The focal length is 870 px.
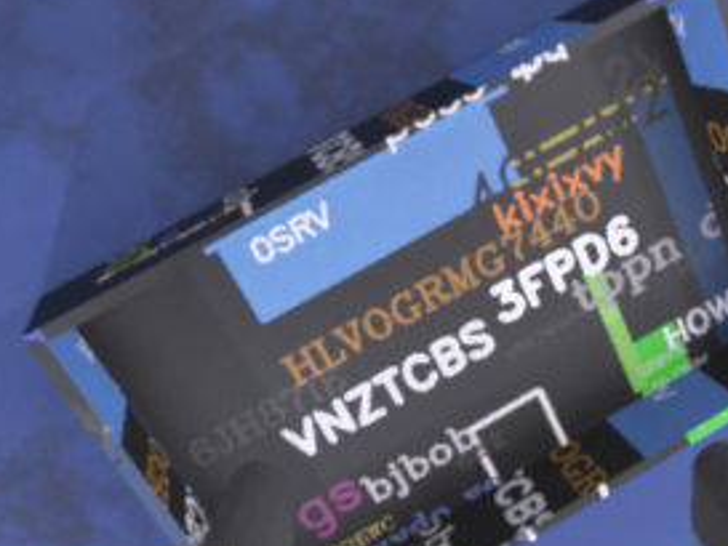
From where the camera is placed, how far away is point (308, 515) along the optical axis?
21.6cm

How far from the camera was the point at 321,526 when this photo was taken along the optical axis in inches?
8.56

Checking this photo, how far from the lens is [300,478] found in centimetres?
21.2

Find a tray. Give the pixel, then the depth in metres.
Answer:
(460, 310), 0.207 metres

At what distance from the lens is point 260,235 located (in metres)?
0.192

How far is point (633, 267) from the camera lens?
0.213m

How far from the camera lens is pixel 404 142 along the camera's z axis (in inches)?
6.71

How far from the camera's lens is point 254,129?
0.615 ft

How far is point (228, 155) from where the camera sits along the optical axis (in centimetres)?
18.8
